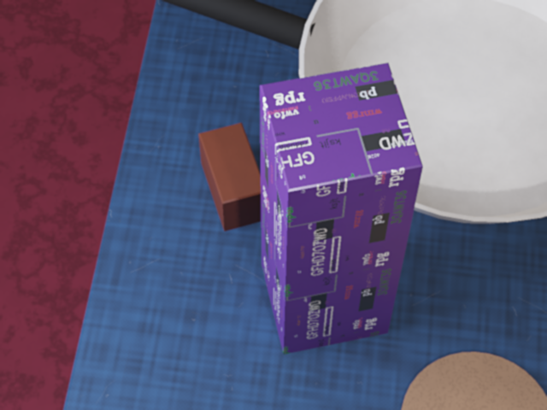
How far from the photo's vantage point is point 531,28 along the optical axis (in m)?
0.865

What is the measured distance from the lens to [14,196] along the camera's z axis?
182.5 centimetres

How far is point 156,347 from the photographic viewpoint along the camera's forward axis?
29.25 inches

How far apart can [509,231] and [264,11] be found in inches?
8.72

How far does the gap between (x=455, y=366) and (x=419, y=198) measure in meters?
0.121

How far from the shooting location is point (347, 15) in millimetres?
846

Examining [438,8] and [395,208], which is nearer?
[395,208]

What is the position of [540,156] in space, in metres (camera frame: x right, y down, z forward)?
(0.181, -0.033, 0.810)

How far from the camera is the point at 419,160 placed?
0.578 meters

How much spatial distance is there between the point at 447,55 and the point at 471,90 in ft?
0.111

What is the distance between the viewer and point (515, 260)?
0.774 m

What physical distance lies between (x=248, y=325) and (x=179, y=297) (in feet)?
0.158

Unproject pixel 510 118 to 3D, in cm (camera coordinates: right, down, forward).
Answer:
(16.4, -6.0, 82.5)

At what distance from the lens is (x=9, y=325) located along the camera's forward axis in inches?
67.63

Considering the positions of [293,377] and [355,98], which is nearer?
[355,98]

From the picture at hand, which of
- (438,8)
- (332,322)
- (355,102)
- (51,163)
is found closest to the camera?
(355,102)

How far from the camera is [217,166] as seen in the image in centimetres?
76.5
